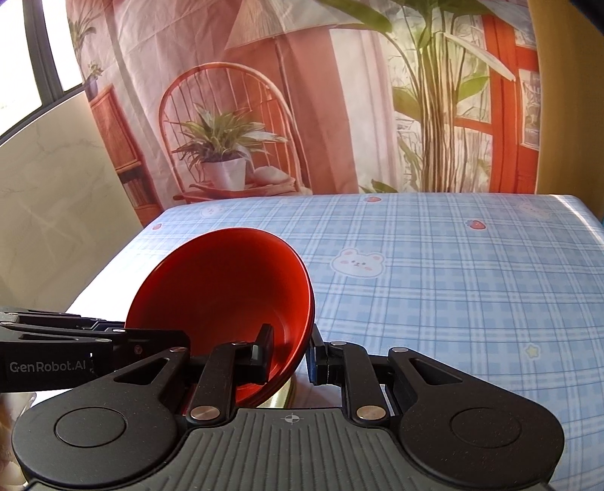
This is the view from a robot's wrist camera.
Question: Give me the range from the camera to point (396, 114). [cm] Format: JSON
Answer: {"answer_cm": 46.1}

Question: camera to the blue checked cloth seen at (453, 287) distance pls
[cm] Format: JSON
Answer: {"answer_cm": 27.8}

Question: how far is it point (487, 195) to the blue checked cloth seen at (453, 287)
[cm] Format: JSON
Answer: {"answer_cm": 26.2}

